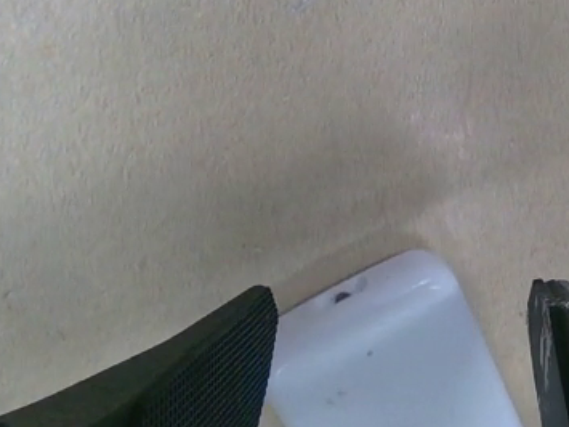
Q1. Where along the depth axis is the surface at (5, 159), counting from the camera?
A1. Close to 0.160 m.

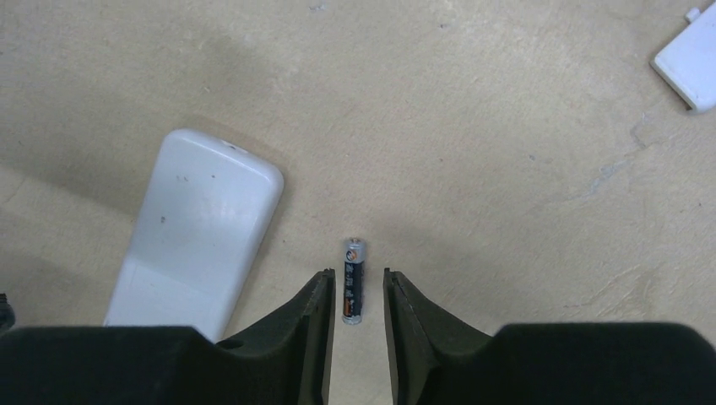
Q2. Where along the depth axis is the surface at (354, 231), counting from the camera?
A2. Close to 0.179 m.

